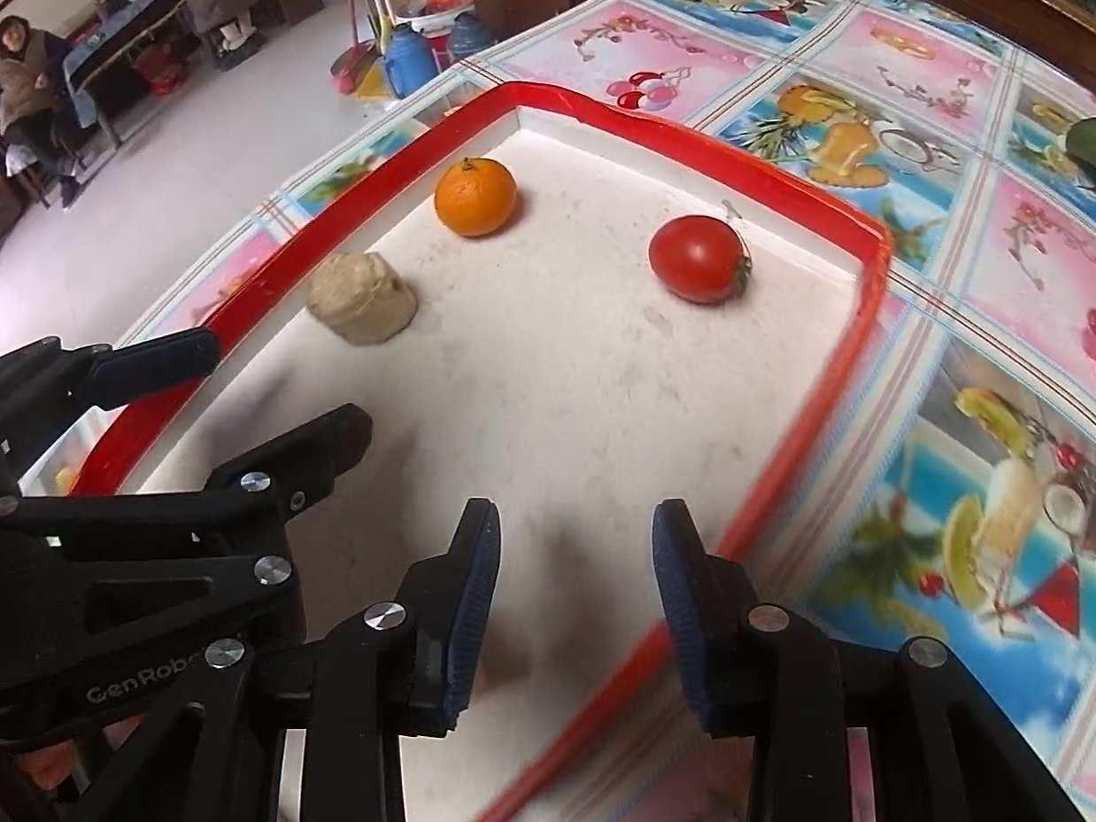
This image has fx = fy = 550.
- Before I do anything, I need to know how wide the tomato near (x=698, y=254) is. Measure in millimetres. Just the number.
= 35
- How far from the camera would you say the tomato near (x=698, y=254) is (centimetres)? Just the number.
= 17.7
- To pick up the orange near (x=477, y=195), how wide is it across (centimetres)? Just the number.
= 3.4
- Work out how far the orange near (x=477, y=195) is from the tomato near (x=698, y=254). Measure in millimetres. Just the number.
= 92
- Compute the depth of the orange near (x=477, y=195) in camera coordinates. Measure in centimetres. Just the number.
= 20.9
